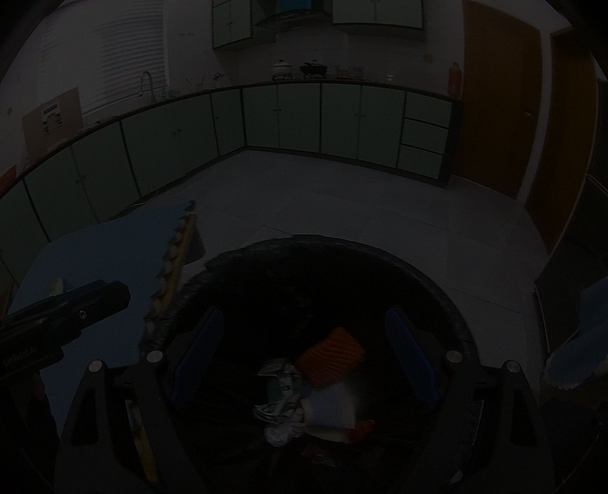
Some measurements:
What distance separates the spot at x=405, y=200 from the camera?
1.481 meters.
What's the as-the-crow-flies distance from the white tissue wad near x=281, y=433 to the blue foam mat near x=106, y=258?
0.416 meters.
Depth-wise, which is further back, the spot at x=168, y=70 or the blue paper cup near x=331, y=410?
The spot at x=168, y=70.
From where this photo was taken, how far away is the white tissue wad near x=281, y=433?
0.266 meters.
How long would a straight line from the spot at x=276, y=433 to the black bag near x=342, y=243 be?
0.299 meters.
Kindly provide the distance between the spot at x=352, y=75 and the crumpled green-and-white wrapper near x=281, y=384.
2.134 meters.
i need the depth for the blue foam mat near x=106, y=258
0.307 meters.
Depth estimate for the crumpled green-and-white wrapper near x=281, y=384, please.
0.340 meters.
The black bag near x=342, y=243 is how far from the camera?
0.296 meters.
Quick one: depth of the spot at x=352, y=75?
1.558 meters.
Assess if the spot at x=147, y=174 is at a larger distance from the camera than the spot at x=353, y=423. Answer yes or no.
Yes.
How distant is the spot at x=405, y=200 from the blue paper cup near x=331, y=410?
1.478 meters.
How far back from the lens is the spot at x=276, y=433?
0.267 meters.
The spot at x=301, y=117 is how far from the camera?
1.919 meters.
